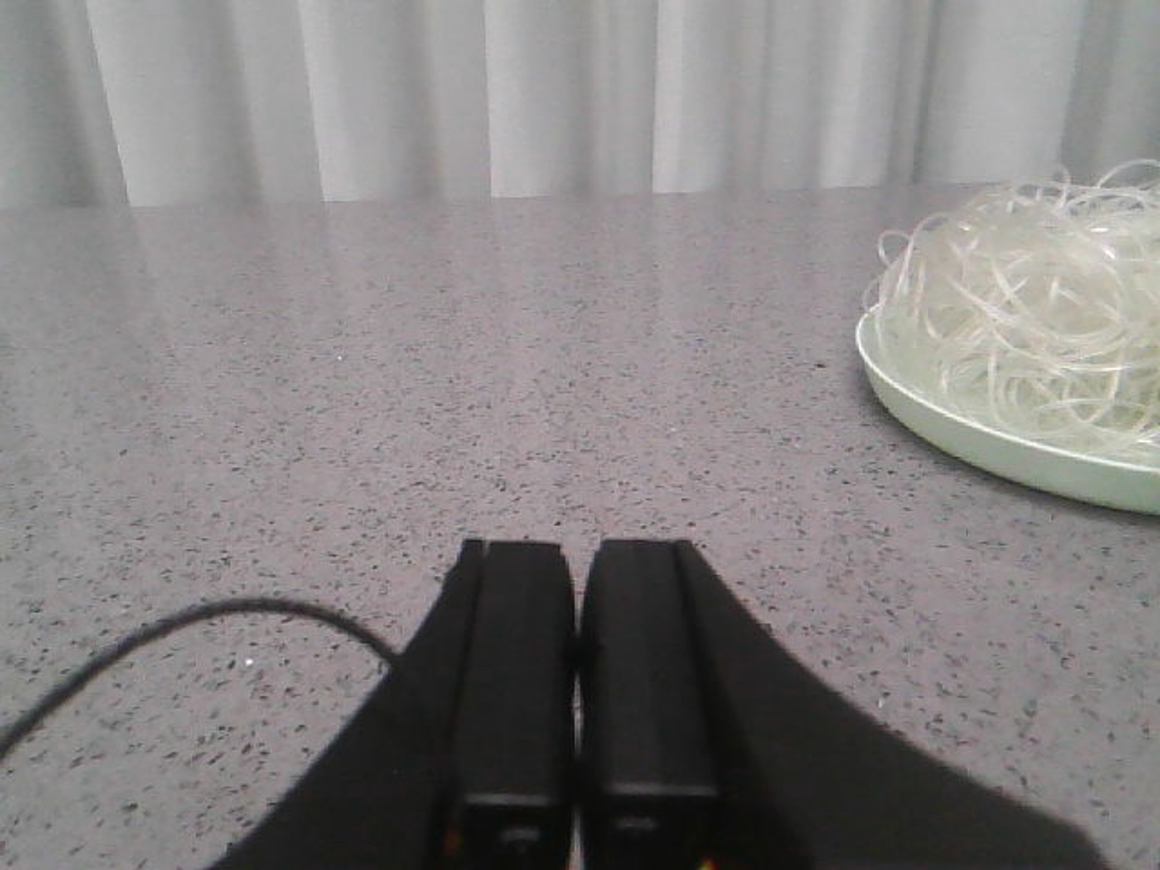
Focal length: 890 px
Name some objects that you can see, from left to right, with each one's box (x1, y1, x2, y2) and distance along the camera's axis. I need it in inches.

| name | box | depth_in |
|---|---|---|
| light green plate | [856, 315, 1160, 515] | 10.2 |
| white rice noodles | [868, 161, 1160, 466] | 11.4 |

